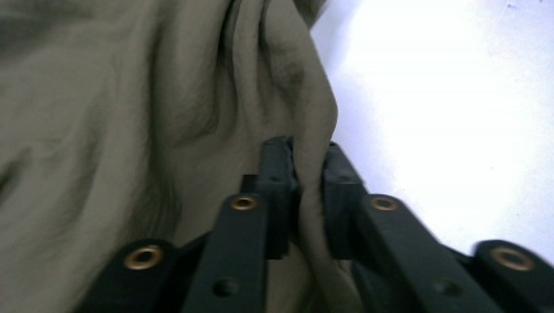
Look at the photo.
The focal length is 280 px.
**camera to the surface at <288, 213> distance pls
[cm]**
I'd say 8.3 cm.

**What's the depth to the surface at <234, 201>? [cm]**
About 7.6 cm.

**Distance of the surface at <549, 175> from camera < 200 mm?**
yes

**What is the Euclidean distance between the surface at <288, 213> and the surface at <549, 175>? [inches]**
Around 4.5 in.

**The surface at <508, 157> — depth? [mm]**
It's about 121 mm away.

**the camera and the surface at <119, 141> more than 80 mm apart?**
yes

